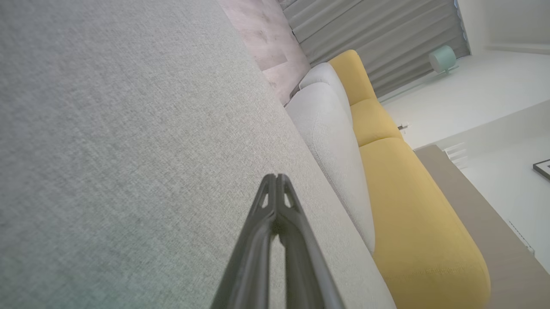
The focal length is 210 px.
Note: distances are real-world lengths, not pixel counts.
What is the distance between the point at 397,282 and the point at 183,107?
0.918 m

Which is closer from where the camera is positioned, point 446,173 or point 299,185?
point 299,185

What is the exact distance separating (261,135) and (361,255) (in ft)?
1.062

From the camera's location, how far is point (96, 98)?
4.57 inches

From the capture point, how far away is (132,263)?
10.4 cm

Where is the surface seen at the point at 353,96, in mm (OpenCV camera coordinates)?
(989, -853, 2633)

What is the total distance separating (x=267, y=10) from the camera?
223.3 centimetres

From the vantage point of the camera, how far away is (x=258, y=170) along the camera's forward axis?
218 mm

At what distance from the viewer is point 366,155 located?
1.521 metres

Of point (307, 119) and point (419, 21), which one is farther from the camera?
point (419, 21)

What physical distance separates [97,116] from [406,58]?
153.89 inches

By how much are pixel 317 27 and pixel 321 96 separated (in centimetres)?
263.9

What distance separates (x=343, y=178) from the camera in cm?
68.8

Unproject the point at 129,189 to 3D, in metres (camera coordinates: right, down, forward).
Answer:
(-0.080, 0.014, 0.115)

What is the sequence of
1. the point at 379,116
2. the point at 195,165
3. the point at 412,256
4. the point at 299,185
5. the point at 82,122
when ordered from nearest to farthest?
the point at 82,122
the point at 195,165
the point at 299,185
the point at 412,256
the point at 379,116

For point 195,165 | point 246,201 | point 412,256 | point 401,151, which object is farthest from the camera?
point 401,151

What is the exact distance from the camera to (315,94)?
113.2 centimetres

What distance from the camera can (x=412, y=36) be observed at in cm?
290.3

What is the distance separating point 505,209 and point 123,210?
6.317 ft

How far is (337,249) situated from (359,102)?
2646mm

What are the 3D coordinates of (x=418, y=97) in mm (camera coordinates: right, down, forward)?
(1804, -837, 2594)

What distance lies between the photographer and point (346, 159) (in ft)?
2.530

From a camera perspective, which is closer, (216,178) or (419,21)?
(216,178)
